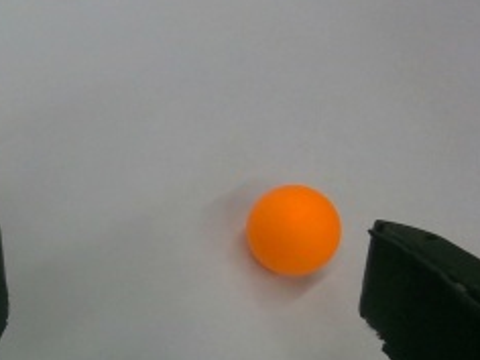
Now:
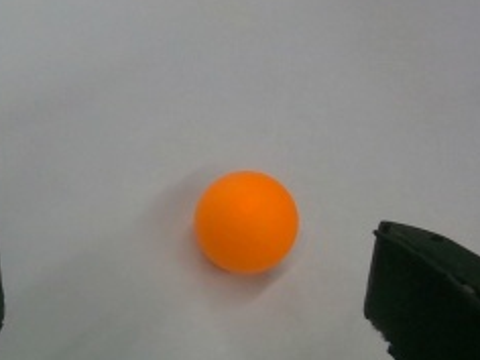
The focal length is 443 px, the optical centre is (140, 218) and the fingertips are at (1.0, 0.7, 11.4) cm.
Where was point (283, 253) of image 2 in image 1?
[326, 258]
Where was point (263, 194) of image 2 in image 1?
[310, 206]
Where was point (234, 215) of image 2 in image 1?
[285, 222]
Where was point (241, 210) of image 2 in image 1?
[291, 219]
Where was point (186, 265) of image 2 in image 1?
[235, 266]
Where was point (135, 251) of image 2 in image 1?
[190, 251]
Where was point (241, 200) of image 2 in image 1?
[289, 210]
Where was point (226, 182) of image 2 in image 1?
[277, 194]
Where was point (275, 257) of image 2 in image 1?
[319, 261]
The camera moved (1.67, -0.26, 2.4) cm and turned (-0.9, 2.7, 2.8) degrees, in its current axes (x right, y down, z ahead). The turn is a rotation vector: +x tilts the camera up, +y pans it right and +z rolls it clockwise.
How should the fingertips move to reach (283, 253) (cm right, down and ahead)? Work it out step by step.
Match in image 1: (326, 258)
Lens distortion: small
Corrected for the turn = (326, 258) rotated by (0.9, -2.7, -2.8) degrees = (303, 242)
Disparity in x = 303 - 283 = 20 px
Pixels from centre = 303 - 140 = 163 px
Depth = (focal length × move right - pixels from centre × move ahead) / disparity = (443 × 1.67 - 163 × 2.4) / 20 = (739.81 - 391.2) / 20 = 348.61 / 20 = 17.4 cm
Right of the camera = (x - centre x) × depth / focal length = (283 - 140) × 17.4 / 443 = 5.6 cm
Down from the camera = (y - centre y) × depth / focal length = (253 - 218) × 17.4 / 443 = 1.4 cm
From the fingertips = (right, down, depth) - fingertips = (5.6, 1.4, 17.4) - (1.0, 0.7, 11.4) = (4.6, 0.7, 6.0) cm
Is that point where the fingertips would close? no
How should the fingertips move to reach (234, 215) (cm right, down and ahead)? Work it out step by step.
Match in image 1: (285, 222)
Lens distortion: small
Corrected for the turn = (285, 222) rotated by (0.9, -2.7, -2.8) degrees = (262, 209)
Disparity in x = 262 - 234 = 28 px
Pixels from centre = 262 - 140 = 122 px
Depth = (focal length × move right - pixels from centre × move ahead) / disparity = (443 × 1.67 - 122 × 2.4) / 28 = (739.81 - 292.8) / 28 = 447.01 / 28 = 16.0 cm
Right of the camera = (x - centre x) × depth / focal length = (234 - 140) × 16.0 / 443 = 3.4 cm
Down from the camera = (y - centre y) × depth / focal length = (215 - 218) × 16.0 / 443 = -0.1 cm
From the fingertips = (right, down, depth) - fingertips = (3.4, -0.1, 16.0) - (1.0, 0.7, 11.4) = (2.4, -0.8, 4.6) cm
Is that point where the fingertips would close? no
